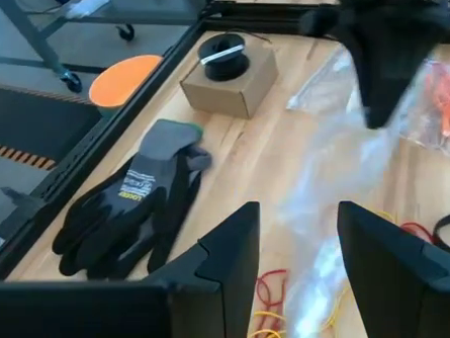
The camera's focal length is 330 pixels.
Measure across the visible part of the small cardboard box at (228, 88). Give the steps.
Real size ≈ 14.1 cm
Edges: (190, 102), (277, 72)
Size in the image = sqrt((277 - 190)^2 + (102 - 72)^2) = 92 px
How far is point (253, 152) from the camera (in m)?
0.435
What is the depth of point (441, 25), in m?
0.202
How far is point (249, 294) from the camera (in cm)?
8.3
